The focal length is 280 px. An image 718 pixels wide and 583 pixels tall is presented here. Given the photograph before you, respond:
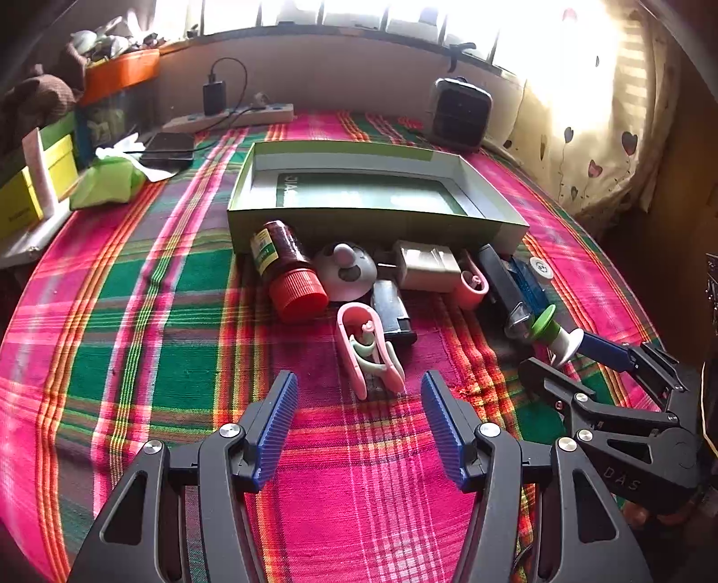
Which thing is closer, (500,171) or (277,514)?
(277,514)

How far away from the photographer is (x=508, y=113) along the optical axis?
1.662 feet

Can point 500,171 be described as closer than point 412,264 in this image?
No

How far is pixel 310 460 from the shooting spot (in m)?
0.107

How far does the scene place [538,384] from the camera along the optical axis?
12.9 centimetres

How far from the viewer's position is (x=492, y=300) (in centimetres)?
16.9

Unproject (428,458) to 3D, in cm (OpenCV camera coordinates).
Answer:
(3.3, 7.2, 11.4)

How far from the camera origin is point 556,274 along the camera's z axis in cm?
23.0

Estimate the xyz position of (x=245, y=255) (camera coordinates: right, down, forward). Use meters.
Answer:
(-0.078, -0.034, 0.180)

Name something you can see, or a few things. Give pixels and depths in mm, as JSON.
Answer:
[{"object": "green-and-white spool", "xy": [554, 334], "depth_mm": 145}, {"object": "black lighter", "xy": [392, 311], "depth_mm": 155}, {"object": "red-capped bottle", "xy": [287, 268], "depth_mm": 140}, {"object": "pink clip", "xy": [366, 345], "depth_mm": 139}, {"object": "plaid cloth", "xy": [179, 314], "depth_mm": 143}, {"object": "beige adapter", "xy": [426, 265], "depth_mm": 167}]

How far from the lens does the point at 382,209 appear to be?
0.561 feet

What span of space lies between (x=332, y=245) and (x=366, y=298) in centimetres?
4.3

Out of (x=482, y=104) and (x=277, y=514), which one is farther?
(x=482, y=104)

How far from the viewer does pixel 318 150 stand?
26.2 centimetres

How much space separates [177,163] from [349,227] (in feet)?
0.853

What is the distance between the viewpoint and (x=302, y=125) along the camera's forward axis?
0.402m

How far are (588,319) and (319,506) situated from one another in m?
0.266

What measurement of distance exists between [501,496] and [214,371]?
13.4cm
